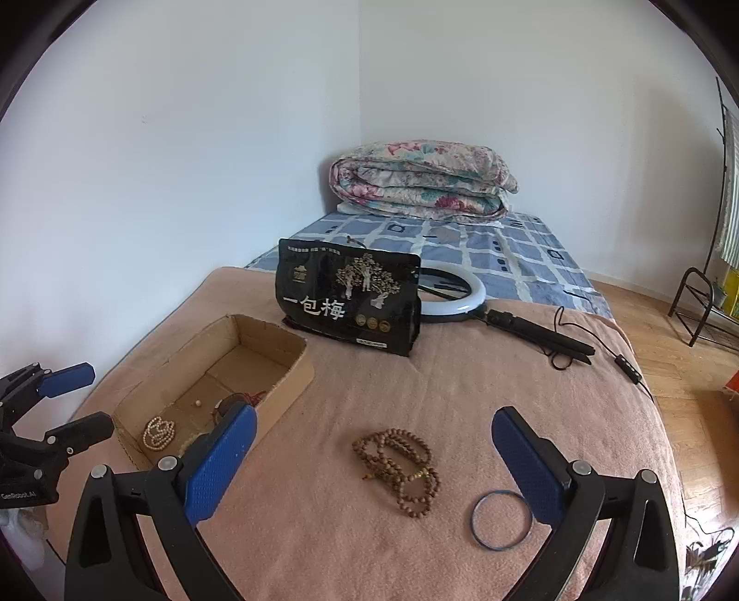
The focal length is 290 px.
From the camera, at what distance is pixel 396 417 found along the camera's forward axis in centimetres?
33.1

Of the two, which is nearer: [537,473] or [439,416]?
[537,473]

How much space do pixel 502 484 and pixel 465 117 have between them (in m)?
1.559

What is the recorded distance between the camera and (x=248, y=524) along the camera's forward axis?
212 millimetres

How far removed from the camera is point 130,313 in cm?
42.5

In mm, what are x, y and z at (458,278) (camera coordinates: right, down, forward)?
(194, -96, 607)

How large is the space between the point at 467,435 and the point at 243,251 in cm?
73.6

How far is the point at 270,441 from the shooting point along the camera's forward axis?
0.299 m

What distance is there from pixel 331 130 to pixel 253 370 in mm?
1126

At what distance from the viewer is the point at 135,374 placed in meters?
0.370

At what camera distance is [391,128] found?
4.205 ft

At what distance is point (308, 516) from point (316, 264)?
1.121 feet

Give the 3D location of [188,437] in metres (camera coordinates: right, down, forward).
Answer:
(-0.233, 0.147, 0.286)

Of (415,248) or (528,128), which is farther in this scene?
(528,128)

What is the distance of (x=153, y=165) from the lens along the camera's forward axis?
0.385 metres

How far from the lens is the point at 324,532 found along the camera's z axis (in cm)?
21.4

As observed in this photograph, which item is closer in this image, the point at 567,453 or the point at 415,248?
the point at 567,453
